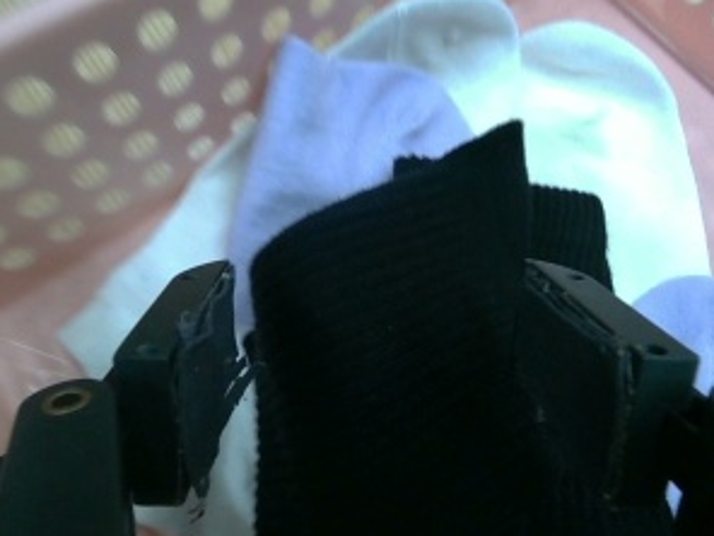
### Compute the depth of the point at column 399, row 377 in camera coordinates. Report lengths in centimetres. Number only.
11.0

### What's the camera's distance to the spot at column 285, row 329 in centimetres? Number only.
10.9

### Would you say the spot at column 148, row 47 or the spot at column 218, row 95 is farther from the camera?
spot at column 218, row 95

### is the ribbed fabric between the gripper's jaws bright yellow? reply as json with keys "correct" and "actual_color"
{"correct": false, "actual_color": "black"}

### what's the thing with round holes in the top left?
the side of a pink plastic basket

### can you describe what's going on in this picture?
a gripper with two dark jaws is reaching into a pink basket with round holes in its side, with a black ribbed piece of fabric, probably a sock, between the jaws. white and light purple socks are lying around and behind it.

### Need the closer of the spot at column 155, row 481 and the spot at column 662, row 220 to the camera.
spot at column 155, row 481

